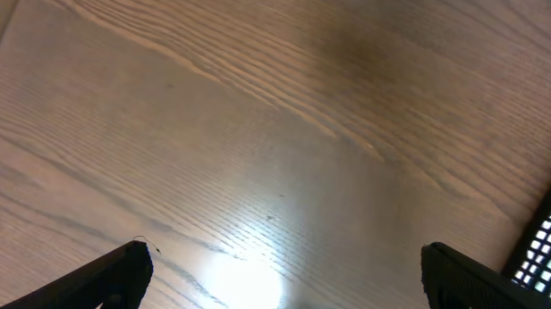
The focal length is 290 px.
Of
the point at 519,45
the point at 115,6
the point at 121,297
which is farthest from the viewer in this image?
the point at 115,6

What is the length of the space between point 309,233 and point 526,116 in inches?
11.32

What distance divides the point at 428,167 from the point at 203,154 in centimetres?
27.1

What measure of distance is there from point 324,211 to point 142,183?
0.229 metres

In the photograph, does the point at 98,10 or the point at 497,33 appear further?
the point at 98,10

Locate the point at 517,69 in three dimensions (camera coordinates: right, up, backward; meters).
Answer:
(0.282, 0.100, -0.330)

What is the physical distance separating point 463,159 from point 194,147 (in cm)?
32.3

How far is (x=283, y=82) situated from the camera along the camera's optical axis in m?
0.353

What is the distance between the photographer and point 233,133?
35.9 cm

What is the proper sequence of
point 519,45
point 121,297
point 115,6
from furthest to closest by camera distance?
point 115,6, point 519,45, point 121,297

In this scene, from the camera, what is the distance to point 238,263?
1.175ft

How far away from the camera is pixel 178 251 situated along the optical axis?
1.197 feet

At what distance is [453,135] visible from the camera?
33.6 centimetres

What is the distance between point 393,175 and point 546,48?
0.749 ft

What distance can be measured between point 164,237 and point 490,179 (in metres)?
0.400

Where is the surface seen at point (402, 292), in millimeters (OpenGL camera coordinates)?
(151, -165, -341)

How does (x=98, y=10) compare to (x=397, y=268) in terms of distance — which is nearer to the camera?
(x=397, y=268)

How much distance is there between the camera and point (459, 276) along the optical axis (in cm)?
7.4

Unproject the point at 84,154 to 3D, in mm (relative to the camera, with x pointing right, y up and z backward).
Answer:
(-246, 1, -376)

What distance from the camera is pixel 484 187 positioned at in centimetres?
33.3

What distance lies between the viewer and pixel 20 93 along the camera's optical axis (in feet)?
1.257

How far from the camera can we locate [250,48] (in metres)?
0.357

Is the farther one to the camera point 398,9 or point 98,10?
point 98,10
